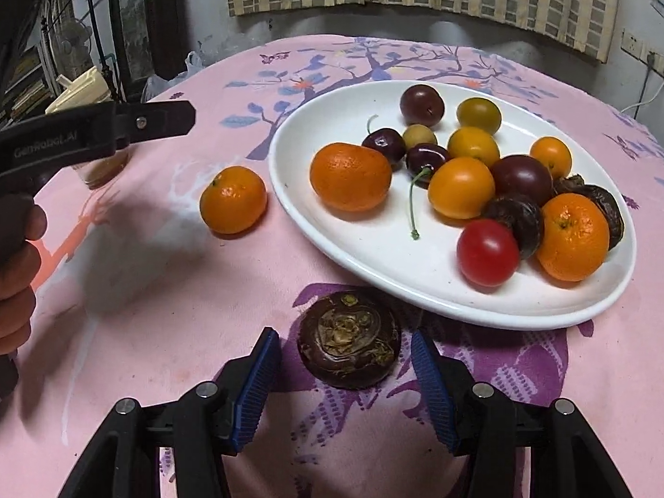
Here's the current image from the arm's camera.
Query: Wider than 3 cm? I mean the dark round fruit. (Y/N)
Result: Y
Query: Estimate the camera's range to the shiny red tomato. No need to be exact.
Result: 12 cm
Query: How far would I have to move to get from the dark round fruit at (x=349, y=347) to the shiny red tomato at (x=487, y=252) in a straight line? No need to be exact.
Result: 7 cm
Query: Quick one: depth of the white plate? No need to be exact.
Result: 10 cm
